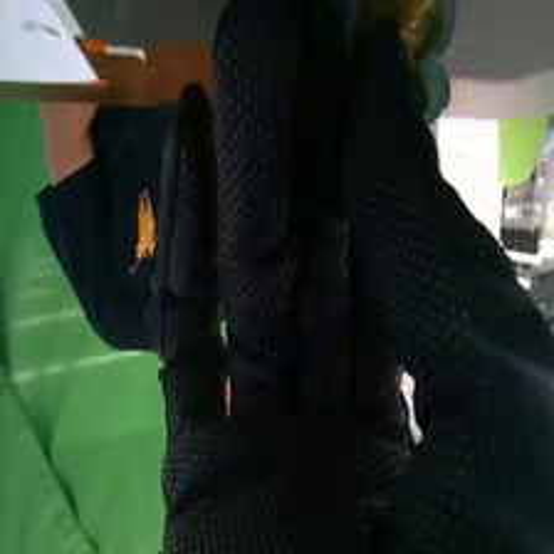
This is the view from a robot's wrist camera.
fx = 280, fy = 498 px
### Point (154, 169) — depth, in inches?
Looks like 24.1 inches.

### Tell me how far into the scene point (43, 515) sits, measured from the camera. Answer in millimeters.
1104 millimeters, roughly.

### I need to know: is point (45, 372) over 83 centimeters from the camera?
yes

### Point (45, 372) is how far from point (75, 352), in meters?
The distance is about 0.099 meters.

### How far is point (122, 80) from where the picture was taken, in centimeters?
It's 22.9 centimeters away.

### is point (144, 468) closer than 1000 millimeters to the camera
no

